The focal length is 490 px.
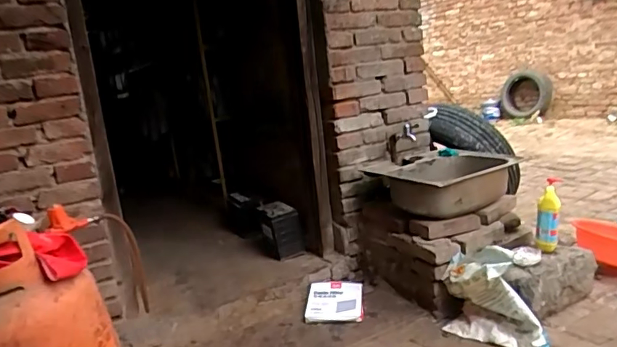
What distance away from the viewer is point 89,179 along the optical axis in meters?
1.492

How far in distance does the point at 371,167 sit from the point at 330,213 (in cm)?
24.2

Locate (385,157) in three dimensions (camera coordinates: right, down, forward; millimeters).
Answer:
(299, -61, 1884)

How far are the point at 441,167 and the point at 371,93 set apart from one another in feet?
1.306

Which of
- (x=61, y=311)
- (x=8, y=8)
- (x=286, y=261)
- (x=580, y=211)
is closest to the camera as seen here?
(x=61, y=311)

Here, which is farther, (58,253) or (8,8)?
(8,8)

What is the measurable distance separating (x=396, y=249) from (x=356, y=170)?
0.325 meters

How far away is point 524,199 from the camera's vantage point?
258.9 centimetres

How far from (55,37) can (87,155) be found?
35.3cm

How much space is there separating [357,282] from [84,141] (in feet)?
3.505

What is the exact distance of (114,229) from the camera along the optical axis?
62.22 inches

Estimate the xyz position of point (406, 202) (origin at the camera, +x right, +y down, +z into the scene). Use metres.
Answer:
(0.348, 0.104, 1.723)

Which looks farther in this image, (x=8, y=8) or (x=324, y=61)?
(x=324, y=61)

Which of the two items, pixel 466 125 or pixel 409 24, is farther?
pixel 466 125

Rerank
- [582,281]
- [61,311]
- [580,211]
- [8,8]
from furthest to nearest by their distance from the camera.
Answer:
1. [580,211]
2. [582,281]
3. [8,8]
4. [61,311]

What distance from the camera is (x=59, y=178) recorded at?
1454 mm

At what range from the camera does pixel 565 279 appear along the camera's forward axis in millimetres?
1476

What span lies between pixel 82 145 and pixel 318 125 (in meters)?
0.792

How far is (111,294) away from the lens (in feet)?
5.210

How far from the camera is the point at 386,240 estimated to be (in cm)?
175.4

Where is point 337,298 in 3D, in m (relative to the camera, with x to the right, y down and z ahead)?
(0.105, 0.449, 1.753)

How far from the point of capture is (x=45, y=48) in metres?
1.391

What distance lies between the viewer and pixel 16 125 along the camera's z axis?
1395 mm
